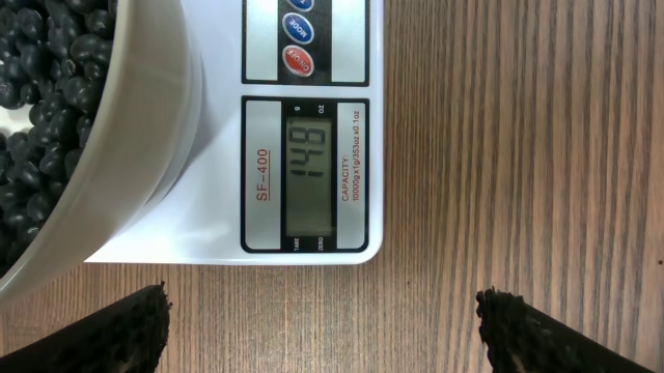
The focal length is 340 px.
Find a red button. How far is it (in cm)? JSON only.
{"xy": [298, 61], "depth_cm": 14.7}
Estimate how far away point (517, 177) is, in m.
0.16
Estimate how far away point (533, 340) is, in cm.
7.5
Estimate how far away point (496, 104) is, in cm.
16.4
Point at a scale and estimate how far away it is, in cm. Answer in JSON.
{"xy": [273, 201], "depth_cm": 14.6}
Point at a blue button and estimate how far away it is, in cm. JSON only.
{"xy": [298, 29], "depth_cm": 14.8}
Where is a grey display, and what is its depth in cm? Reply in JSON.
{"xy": [307, 130], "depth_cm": 14.8}
